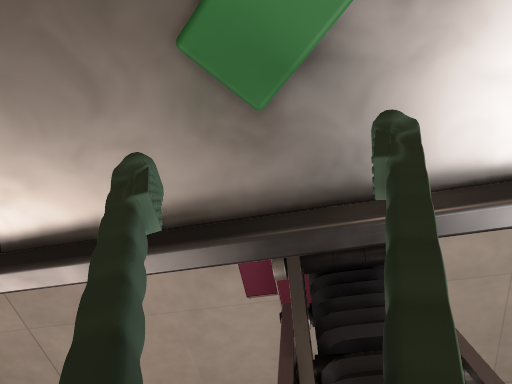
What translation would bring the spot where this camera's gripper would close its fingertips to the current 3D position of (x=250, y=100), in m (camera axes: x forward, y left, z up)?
(0.019, 0.006, 0.030)

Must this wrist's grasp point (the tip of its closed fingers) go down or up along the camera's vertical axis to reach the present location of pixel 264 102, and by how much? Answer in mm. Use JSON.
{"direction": "up", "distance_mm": 29}

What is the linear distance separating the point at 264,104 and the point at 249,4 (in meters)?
0.047

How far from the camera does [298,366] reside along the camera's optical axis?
0.518 meters

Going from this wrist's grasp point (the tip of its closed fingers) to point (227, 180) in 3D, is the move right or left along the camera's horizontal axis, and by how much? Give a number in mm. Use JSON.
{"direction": "left", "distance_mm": 22}

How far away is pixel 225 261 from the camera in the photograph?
0.252 metres

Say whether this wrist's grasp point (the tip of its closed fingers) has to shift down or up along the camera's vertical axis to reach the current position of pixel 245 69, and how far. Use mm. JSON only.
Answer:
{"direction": "up", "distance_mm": 44}

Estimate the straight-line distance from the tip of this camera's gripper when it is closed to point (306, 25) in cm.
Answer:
6.4

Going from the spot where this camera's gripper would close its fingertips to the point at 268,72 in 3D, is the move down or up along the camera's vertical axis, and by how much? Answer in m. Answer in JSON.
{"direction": "up", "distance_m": 0.042}

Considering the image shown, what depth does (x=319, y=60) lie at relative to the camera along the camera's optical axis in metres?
0.212

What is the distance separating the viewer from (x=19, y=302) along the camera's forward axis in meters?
1.409

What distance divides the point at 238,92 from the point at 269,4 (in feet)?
0.140

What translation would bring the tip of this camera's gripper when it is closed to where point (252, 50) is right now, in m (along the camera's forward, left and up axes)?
(0.007, 0.005, 0.051)

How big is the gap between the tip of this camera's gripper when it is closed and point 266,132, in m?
0.064

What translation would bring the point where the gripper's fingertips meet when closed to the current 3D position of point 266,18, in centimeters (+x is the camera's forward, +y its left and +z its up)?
(0.0, -0.2, 6.4)

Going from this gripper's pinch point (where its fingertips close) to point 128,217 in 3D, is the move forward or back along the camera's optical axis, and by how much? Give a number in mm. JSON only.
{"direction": "back", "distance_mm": 46}

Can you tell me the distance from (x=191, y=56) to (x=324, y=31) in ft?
0.212

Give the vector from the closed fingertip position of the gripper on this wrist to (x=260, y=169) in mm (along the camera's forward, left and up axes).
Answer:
(73, 0, -2)

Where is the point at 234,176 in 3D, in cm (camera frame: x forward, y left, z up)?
(24.9, 1.4, 1.0)

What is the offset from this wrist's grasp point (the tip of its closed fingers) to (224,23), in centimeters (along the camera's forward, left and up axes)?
(0.2, 1.8, 6.2)
